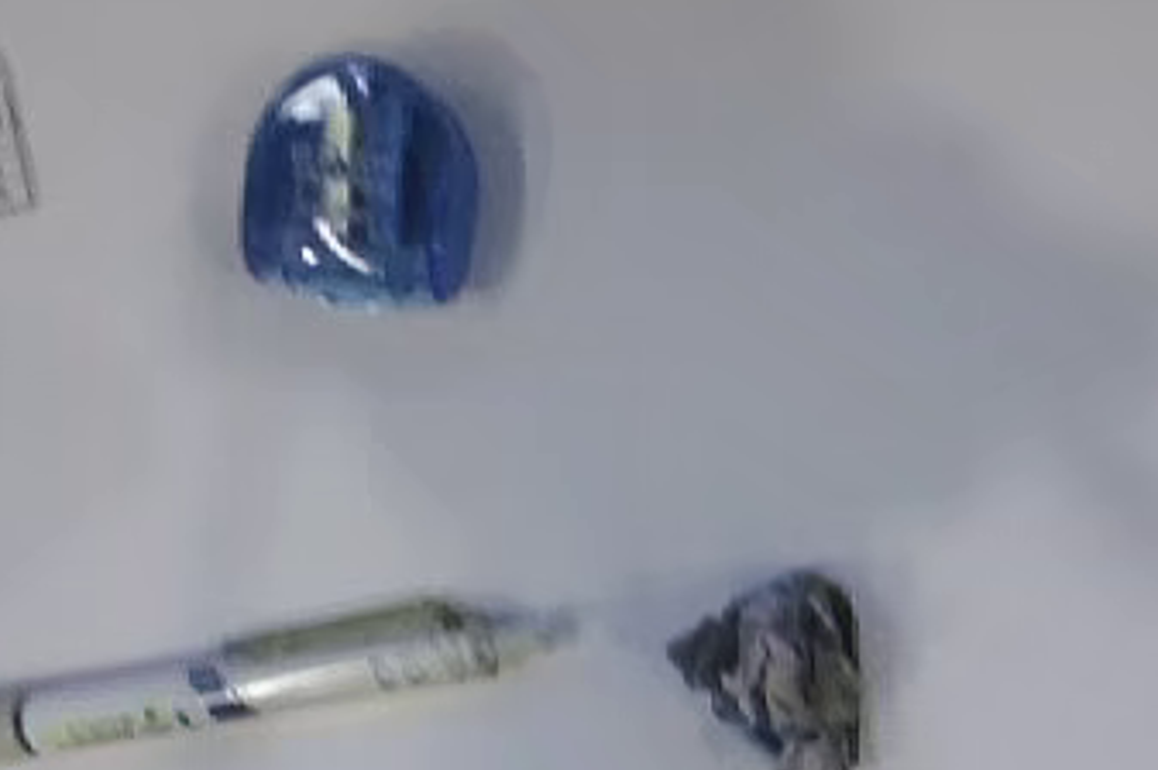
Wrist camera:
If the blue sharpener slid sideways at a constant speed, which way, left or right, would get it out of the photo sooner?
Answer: left
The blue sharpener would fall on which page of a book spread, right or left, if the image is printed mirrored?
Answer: right
